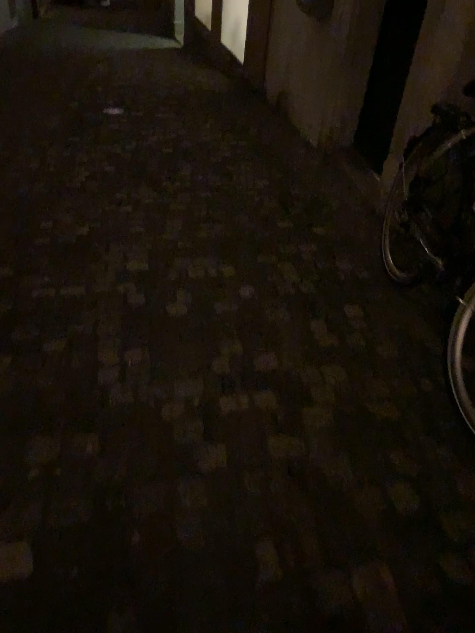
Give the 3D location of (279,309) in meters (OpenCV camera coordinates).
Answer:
(0.18, 0.00, 2.16)

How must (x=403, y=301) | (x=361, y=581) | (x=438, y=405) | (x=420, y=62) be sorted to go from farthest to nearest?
(x=420, y=62) > (x=403, y=301) > (x=438, y=405) > (x=361, y=581)

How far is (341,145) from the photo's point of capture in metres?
3.99

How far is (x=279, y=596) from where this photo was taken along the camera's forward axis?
3.84 ft

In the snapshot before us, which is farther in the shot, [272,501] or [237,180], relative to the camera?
[237,180]

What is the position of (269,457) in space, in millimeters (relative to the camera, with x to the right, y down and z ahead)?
(95, 424, 1498)

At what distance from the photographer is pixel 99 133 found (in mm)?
4352

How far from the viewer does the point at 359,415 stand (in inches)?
65.4

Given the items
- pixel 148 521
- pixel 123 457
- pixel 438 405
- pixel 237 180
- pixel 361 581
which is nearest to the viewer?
pixel 361 581

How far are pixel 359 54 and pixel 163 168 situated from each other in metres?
1.52

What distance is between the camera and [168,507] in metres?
1.35

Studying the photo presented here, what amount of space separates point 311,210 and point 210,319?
4.46 feet

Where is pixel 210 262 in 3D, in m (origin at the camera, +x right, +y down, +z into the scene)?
(-0.12, -0.23, 2.47)

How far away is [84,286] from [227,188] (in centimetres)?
144

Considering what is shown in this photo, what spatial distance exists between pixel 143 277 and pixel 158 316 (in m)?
0.32

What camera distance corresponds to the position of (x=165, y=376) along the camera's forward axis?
5.80 feet

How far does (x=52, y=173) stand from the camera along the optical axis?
11.4 feet

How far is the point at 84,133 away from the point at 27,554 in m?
3.79

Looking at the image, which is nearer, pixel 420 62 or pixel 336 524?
pixel 336 524

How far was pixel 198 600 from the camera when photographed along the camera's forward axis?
45.7 inches

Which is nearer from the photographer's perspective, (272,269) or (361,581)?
(361,581)

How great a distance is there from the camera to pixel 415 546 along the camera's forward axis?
1273 millimetres

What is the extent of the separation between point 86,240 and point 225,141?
2.08 metres
